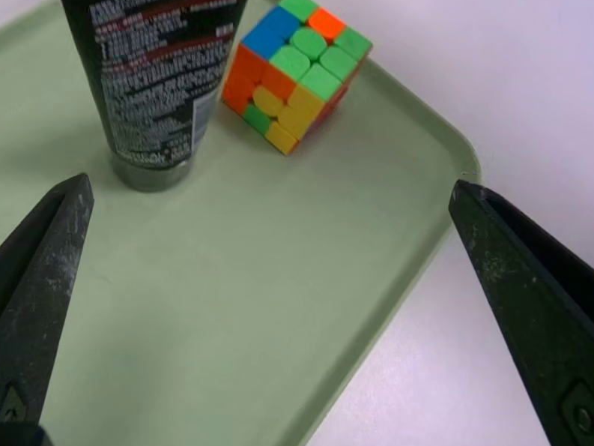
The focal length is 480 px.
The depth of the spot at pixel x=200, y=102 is 210mm.
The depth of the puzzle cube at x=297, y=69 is 247mm.
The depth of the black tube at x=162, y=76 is 186mm.
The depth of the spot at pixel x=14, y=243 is 86mm.
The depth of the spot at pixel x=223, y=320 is 243mm.
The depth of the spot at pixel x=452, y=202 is 128mm.
